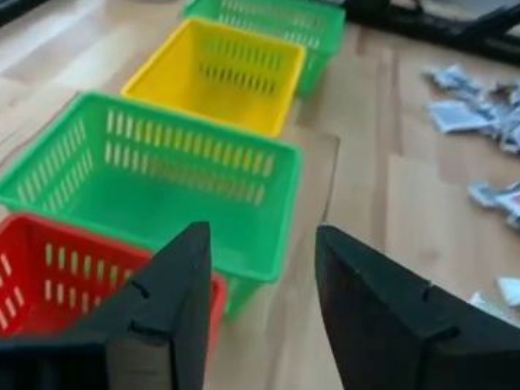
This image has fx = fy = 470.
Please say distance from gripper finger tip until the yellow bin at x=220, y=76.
~14.0 in
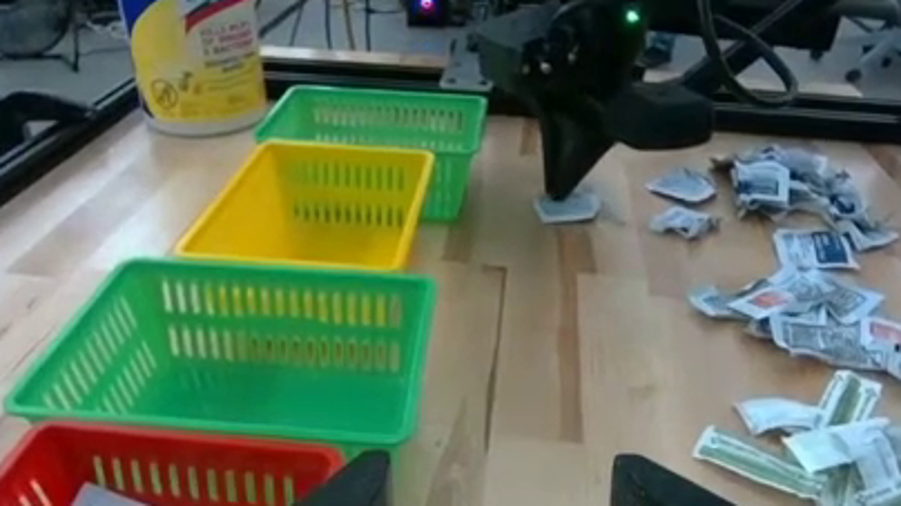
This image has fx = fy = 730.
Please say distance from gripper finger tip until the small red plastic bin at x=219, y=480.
~6.9 in
